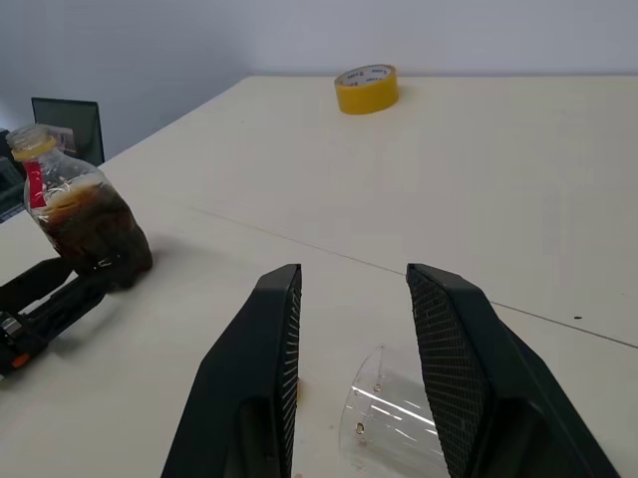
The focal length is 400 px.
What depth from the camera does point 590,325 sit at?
231mm

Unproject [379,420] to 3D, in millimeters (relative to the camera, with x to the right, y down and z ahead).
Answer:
(36, 100, 215)

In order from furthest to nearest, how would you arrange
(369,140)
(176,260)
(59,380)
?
(369,140), (176,260), (59,380)

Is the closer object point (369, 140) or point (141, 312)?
point (141, 312)

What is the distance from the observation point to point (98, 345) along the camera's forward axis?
0.31 meters

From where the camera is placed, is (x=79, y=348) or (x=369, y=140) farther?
(x=369, y=140)

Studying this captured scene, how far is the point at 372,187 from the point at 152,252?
228 mm

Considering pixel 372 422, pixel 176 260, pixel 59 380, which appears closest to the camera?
pixel 372 422

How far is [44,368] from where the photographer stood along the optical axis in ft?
1.00

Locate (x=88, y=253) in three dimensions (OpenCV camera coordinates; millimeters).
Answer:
(-187, 12, 325)

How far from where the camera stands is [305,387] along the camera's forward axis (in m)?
0.24

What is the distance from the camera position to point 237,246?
36.9cm

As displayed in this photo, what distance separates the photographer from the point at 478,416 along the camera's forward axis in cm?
6.1

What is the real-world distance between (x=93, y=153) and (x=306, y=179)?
1.906ft

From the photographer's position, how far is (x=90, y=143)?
2.608 ft

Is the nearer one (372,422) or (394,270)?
(372,422)

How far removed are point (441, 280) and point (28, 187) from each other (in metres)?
0.33

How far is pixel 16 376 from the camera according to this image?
1.000 ft

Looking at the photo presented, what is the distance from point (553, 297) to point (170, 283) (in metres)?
0.30

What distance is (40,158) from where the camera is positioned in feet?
0.96

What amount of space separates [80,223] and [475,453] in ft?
1.09

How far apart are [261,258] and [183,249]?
0.09 metres

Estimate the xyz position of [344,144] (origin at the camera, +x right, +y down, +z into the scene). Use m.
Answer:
(0.037, -0.115, 0.479)
